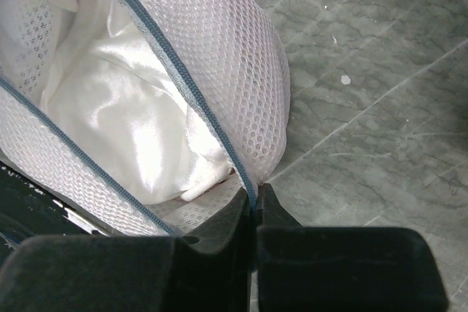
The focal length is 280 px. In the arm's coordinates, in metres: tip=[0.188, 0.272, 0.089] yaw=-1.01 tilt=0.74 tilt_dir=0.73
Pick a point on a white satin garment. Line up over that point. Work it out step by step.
White satin garment: pixel (113, 102)
Spot straight below the gripper: (277, 164)
Error right in the image ≈ -0.102 m
Error up in the image ≈ 0.048 m
Image right, in the arm's axes = (cos(yaw), sin(yaw)) = (cos(-1.01), sin(-1.01)) = (0.532, -0.847)
Image up, in the arm's axes = (-sin(yaw), cos(yaw)) = (0.847, 0.532)
Move = error right × image right + error up × image up = -0.102 × (0.532, -0.847) + 0.048 × (0.847, 0.532) = (-0.014, 0.112) m
Target = tip + move = (0.188, 0.272) + (-0.014, 0.112) = (0.174, 0.384) m
Distance to move = √((-0.014)² + 0.112²) = 0.113 m
Lined up to begin with (within 0.02 m)? 0.113 ≥ 0.02, so no
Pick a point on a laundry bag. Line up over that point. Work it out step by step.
Laundry bag: pixel (138, 84)
Spot straight below the gripper: (277, 164)
Error right in the image ≈ -0.087 m
Error up in the image ≈ 0.059 m
Image right, in the arm's axes = (cos(yaw), sin(yaw)) = (cos(-1.01), sin(-1.01)) = (0.532, -0.847)
Image up, in the arm's axes = (-sin(yaw), cos(yaw)) = (0.847, 0.532)
Move = error right × image right + error up × image up = -0.087 × (0.532, -0.847) + 0.059 × (0.847, 0.532) = (0.004, 0.105) m
Target = tip + move = (0.188, 0.272) + (0.004, 0.105) = (0.192, 0.377) m
Distance to move = √(0.004² + 0.105²) = 0.105 m
Lined up to begin with (within 0.02 m)? 0.105 ≥ 0.02, so no
